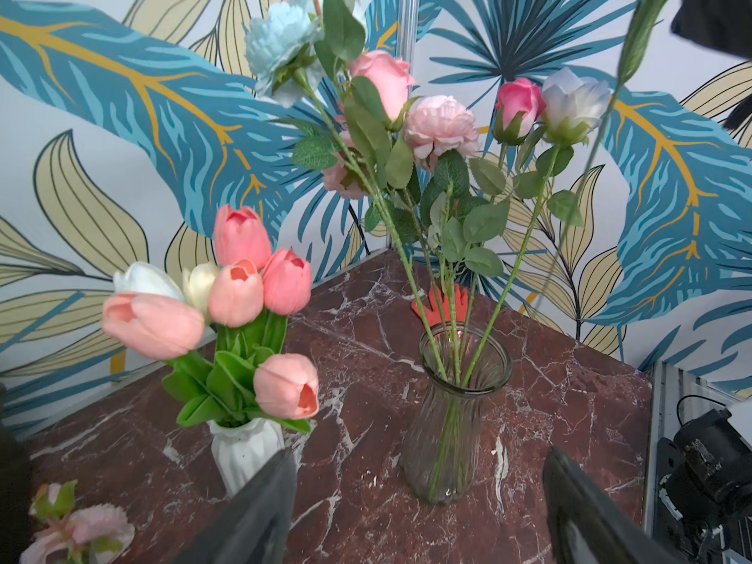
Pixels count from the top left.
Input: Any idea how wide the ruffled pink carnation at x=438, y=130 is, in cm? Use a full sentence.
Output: For the ruffled pink carnation at x=438, y=130, the width is 6.6 centimeters.
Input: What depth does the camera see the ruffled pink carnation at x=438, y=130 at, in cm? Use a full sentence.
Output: From the viewpoint of this photo, the ruffled pink carnation at x=438, y=130 is 28.9 centimeters away.
